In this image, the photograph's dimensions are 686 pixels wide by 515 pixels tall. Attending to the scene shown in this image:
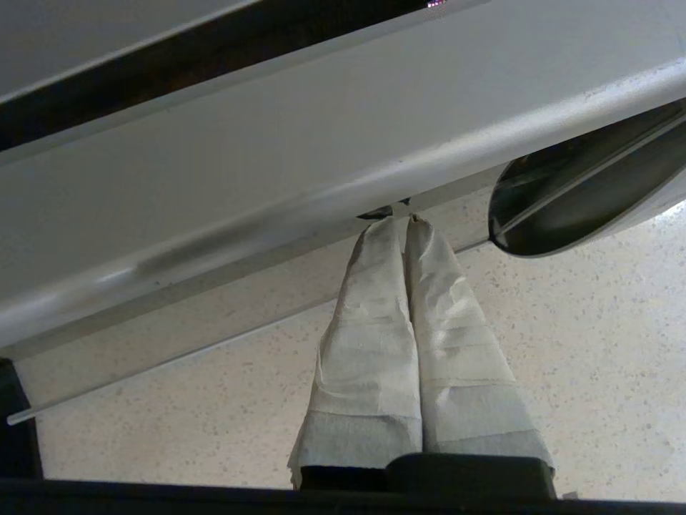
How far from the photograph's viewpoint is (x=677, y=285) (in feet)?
1.18

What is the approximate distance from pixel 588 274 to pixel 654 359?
8.4 cm

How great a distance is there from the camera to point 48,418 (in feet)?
1.11

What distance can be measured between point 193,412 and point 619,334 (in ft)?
1.09

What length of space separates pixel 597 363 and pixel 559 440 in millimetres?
66

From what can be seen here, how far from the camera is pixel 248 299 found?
1.142ft

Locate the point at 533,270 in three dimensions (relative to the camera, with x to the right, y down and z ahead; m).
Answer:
(0.150, 0.010, 0.357)

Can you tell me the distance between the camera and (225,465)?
0.34m

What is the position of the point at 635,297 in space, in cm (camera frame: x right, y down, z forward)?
(23.3, 3.2, 35.8)

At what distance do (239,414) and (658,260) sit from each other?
0.35m

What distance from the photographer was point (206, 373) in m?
0.34

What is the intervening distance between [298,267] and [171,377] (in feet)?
0.40

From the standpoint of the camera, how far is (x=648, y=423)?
1.134 ft

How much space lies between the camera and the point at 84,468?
337 millimetres

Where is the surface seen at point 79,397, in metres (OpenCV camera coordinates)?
(-0.193, 0.103, 0.340)

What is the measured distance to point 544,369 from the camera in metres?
0.35

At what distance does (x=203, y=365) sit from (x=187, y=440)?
55 mm

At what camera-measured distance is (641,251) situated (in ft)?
1.19
